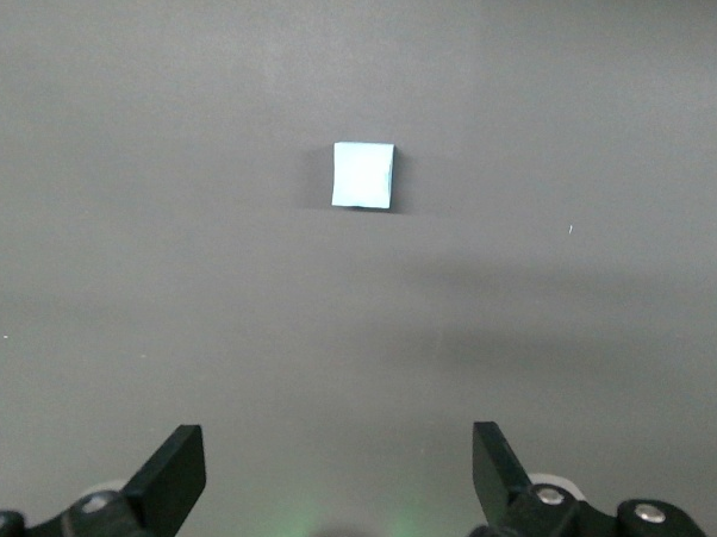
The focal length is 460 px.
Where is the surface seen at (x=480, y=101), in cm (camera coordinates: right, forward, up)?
(12.9, 48.8, 17.6)

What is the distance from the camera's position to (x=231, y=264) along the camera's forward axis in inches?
22.01

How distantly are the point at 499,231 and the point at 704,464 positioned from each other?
0.41 meters

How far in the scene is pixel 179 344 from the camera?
593mm

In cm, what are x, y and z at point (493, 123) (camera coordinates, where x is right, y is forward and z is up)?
(14.5, 49.3, 15.5)

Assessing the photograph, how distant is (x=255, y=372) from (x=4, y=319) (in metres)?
0.34

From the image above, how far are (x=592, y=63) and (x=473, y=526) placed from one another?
59.5 centimetres

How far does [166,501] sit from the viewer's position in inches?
4.85

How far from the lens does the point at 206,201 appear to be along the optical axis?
0.54m

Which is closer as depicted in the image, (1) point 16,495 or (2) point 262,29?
(2) point 262,29

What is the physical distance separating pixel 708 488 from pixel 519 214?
44.7 cm

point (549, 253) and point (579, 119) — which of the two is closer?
point (579, 119)

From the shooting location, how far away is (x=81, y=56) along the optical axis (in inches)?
20.19

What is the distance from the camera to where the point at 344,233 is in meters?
0.54

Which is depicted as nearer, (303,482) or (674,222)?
(674,222)

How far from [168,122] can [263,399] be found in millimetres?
356

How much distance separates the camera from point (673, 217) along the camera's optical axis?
500 mm

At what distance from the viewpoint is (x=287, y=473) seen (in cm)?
62.7

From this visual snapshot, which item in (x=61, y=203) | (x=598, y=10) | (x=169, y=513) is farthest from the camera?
(x=61, y=203)

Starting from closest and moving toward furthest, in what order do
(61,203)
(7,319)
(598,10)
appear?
(598,10)
(61,203)
(7,319)

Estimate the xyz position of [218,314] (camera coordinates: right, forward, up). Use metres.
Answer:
(-0.174, 0.577, -0.058)

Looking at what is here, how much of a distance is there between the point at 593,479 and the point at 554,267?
0.980 feet

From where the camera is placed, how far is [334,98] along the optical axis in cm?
50.1
